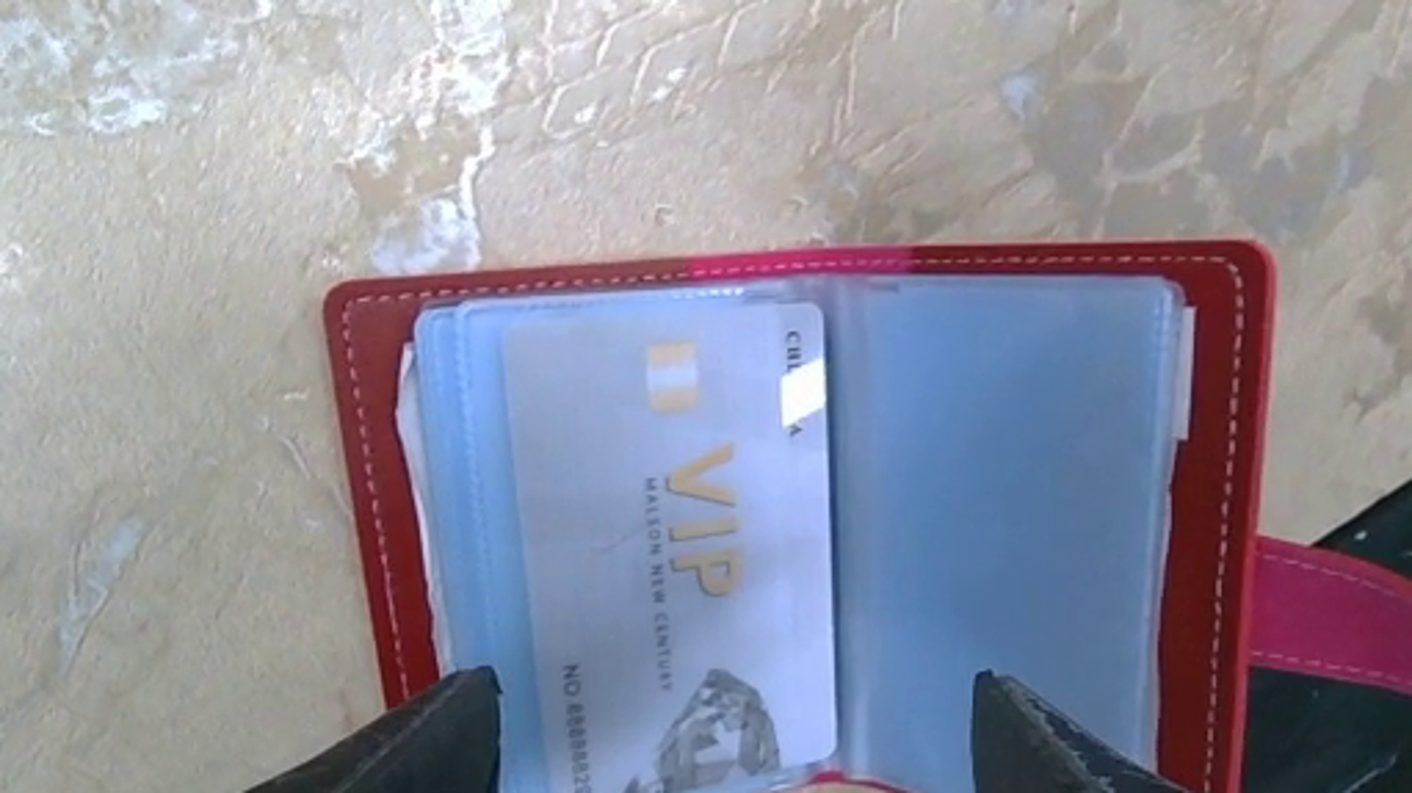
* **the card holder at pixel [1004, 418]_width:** 4.4in
